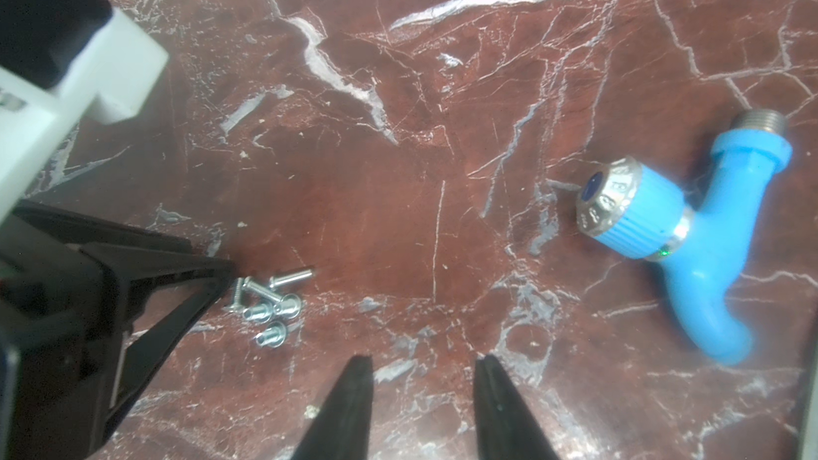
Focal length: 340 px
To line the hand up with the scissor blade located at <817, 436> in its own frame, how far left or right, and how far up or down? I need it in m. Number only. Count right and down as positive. [0.168, 0.067]
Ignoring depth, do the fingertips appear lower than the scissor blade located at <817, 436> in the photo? no
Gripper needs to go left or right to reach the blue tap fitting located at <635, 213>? right
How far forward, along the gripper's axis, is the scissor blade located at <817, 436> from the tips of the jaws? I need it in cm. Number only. 2.1
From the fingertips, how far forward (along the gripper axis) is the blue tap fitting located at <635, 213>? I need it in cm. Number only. 5.8
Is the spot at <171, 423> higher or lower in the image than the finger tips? lower
